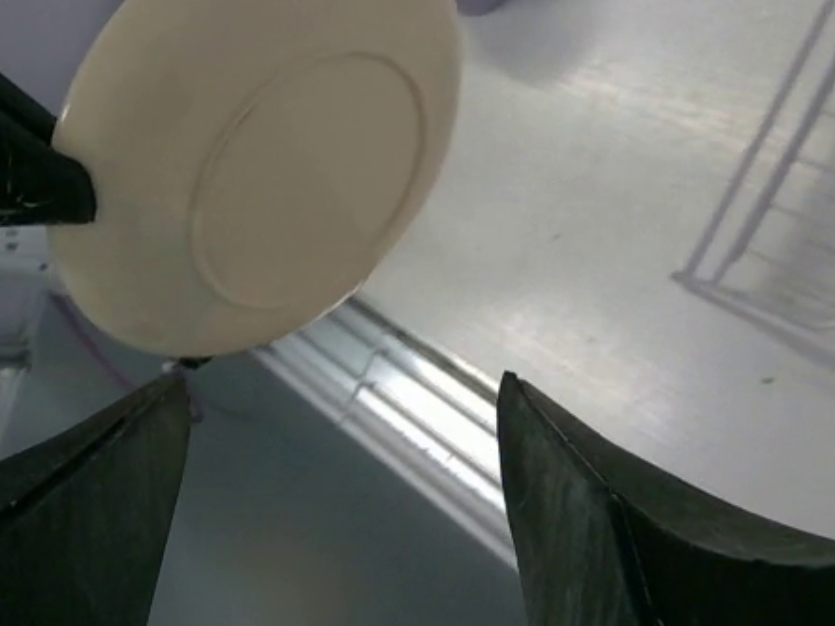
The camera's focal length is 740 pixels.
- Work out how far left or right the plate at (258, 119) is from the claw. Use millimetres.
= 24 to the left
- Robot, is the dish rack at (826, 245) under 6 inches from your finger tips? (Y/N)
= N
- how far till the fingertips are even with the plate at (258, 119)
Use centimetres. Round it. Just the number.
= 8
